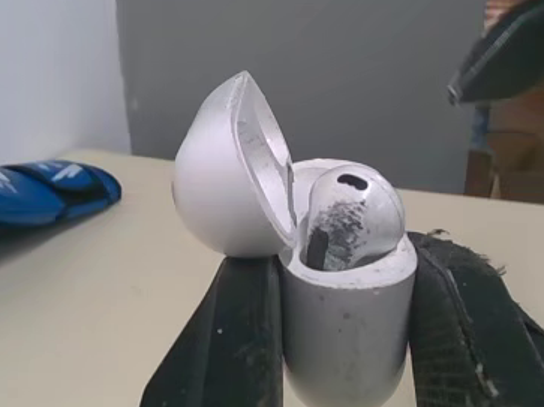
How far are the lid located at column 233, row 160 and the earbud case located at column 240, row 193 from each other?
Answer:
0.4 cm
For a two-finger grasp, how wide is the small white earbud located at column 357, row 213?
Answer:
1.4 cm
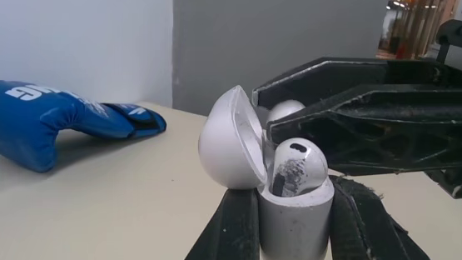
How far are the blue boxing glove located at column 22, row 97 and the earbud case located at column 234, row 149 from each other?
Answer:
41.7 cm
